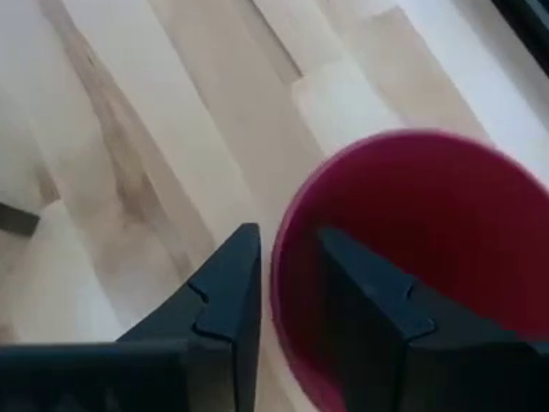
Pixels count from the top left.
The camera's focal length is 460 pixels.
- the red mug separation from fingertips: 53 millimeters
